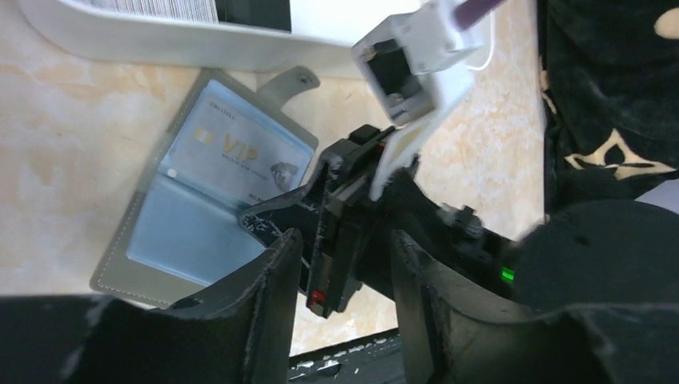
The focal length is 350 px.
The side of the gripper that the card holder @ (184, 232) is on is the left.
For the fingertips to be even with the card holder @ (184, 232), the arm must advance 5 cm.
